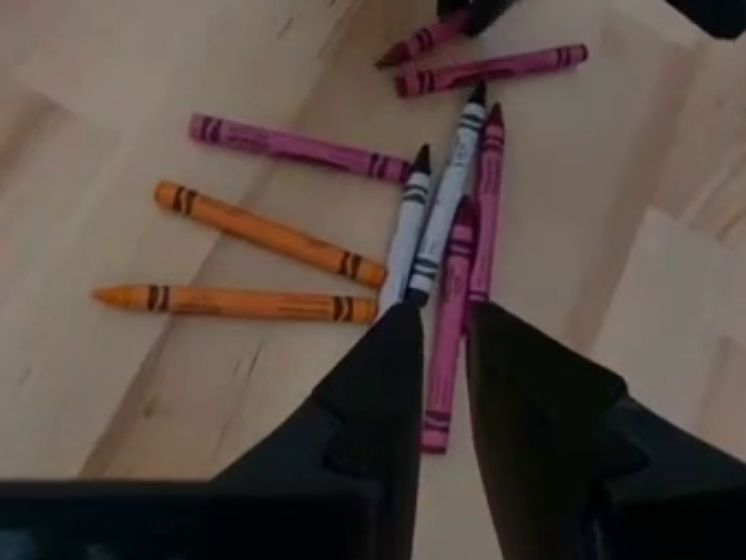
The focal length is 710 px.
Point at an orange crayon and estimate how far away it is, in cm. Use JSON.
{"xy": [213, 211], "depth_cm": 24.3}
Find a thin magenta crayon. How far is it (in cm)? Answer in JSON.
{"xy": [461, 231], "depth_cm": 26.1}
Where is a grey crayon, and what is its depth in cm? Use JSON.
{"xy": [477, 106], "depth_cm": 27.6}
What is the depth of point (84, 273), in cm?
23.5
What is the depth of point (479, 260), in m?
0.258
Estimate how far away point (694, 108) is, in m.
0.303
